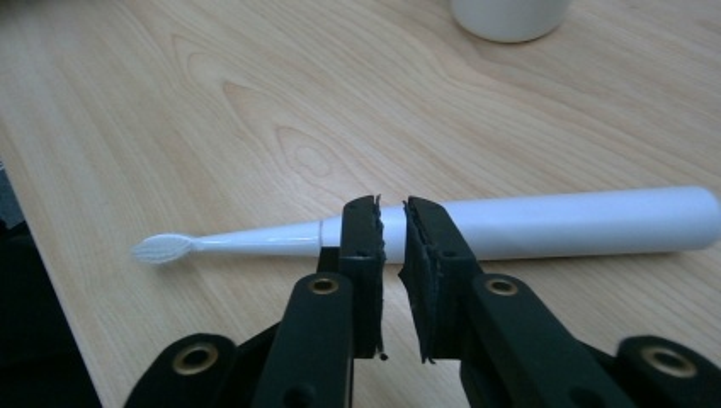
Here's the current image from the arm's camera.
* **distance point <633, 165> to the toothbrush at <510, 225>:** 8.0 cm
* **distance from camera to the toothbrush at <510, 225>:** 14.4 cm
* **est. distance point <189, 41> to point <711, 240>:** 30.4 cm
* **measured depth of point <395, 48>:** 23.2 cm
